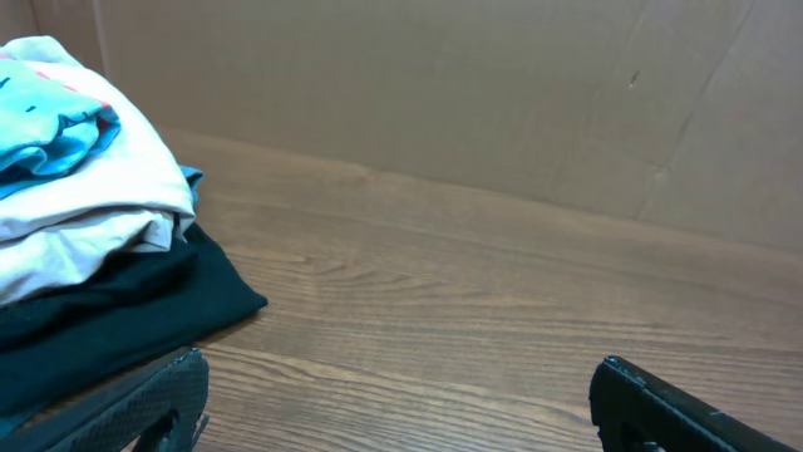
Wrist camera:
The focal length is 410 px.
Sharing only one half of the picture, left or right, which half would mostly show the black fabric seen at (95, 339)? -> Left.
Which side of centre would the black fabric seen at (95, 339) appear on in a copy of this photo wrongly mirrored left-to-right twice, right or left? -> Left.
